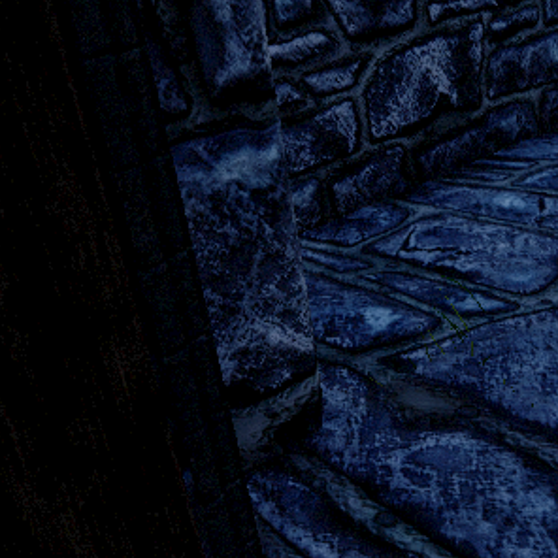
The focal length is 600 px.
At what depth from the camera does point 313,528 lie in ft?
5.68

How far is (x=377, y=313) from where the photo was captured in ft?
9.29

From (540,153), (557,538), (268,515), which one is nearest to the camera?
(557,538)

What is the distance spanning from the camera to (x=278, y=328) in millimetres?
1881

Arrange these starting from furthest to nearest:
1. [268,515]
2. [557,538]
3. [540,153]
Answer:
1. [540,153]
2. [268,515]
3. [557,538]

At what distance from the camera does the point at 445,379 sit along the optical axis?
2308 mm

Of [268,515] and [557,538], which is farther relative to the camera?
[268,515]

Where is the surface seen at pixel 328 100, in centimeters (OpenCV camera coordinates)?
(27, -110, 385)

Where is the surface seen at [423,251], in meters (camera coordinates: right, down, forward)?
(0.73, -0.15, 3.40)

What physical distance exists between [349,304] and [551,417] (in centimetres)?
108

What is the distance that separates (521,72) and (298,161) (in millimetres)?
2097

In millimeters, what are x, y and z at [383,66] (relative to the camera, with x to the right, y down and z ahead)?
(629, -1360, 4046)

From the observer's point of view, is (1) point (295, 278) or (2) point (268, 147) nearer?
(2) point (268, 147)

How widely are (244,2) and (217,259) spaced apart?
2.22ft

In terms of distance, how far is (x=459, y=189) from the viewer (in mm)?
4256

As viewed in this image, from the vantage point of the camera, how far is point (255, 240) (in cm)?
175

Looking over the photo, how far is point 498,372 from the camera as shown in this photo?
231 cm

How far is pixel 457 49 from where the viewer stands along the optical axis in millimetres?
4404

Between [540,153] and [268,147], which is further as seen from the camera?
[540,153]

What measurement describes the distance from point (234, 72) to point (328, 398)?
48.8 inches

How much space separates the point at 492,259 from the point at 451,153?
5.44 feet

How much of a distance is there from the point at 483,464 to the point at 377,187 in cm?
264

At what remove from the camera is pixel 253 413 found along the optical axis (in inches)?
74.9
